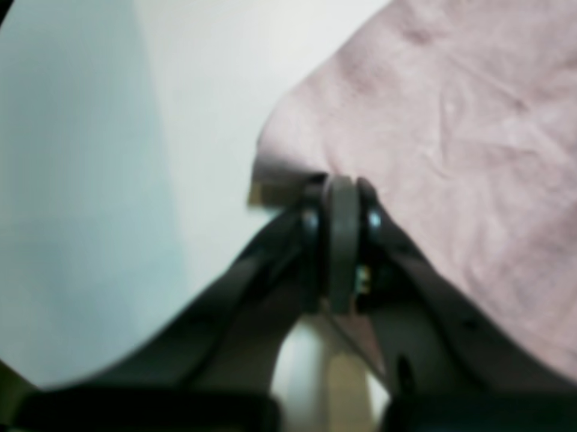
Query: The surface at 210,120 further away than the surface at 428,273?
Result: Yep
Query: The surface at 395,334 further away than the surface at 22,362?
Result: Nope
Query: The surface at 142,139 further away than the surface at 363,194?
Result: Yep
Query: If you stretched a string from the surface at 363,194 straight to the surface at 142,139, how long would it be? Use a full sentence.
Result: The vector from the surface at 363,194 to the surface at 142,139 has a length of 8.8 cm.
